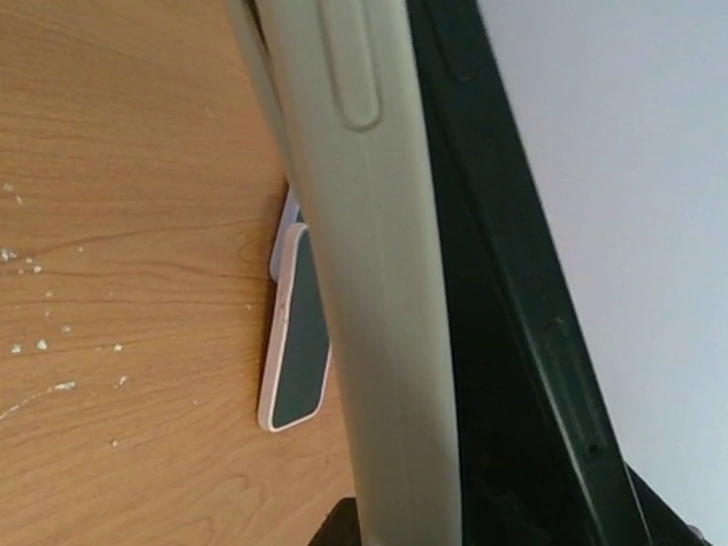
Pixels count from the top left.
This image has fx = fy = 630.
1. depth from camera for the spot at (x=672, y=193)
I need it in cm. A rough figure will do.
65 cm.
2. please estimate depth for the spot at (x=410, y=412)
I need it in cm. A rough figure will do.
6 cm.
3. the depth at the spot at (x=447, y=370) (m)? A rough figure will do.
0.06 m.
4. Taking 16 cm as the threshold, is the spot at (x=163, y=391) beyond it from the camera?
Yes.
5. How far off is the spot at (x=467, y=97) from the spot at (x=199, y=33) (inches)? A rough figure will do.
13 in.
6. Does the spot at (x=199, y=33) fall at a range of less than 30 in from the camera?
Yes.
